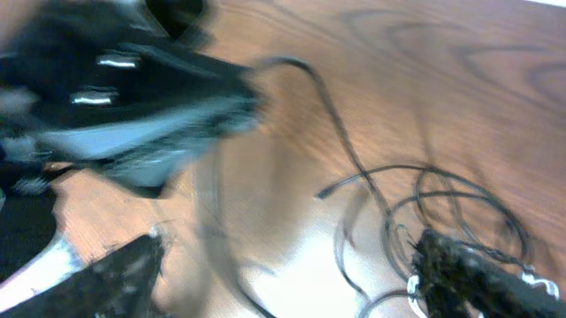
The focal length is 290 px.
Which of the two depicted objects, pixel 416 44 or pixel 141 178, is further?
pixel 416 44

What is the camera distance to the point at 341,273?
16.23 inches

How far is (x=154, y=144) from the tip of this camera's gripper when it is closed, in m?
0.080

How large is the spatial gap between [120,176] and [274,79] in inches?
17.09

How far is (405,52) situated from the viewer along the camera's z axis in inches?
17.80

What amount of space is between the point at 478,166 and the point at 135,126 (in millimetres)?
414

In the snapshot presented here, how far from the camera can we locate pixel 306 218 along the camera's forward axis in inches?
17.82

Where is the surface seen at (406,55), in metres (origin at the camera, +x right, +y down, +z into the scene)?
(0.199, -0.162, 0.451)

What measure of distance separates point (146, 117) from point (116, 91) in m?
0.032

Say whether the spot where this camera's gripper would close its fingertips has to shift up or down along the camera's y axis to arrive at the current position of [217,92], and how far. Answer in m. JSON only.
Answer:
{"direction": "up", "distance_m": 0.061}

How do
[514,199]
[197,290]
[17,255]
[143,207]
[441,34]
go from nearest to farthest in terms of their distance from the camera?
[17,255] < [514,199] < [441,34] < [197,290] < [143,207]

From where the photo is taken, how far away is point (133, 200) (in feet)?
2.013

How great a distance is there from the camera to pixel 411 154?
413 mm

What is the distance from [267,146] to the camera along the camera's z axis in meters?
0.512

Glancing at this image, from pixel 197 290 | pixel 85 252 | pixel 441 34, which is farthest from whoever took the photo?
pixel 85 252

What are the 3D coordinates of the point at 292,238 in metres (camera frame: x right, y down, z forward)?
(0.019, 0.129, 0.454)

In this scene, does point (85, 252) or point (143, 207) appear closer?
point (143, 207)

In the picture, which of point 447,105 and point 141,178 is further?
point 447,105

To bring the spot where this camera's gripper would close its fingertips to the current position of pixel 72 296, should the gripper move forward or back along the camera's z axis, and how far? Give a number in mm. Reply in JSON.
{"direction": "back", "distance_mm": 35}

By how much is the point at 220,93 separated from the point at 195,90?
0.012 metres

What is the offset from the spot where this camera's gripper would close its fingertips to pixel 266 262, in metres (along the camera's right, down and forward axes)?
(-0.022, 0.135, 0.367)

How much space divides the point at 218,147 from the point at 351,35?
1.034 ft

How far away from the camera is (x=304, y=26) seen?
0.543 meters

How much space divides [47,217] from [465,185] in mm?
442

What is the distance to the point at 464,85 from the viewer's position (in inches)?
15.98

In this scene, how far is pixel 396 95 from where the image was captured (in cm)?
44.2

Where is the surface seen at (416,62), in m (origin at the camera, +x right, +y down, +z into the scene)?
(0.211, -0.147, 0.442)
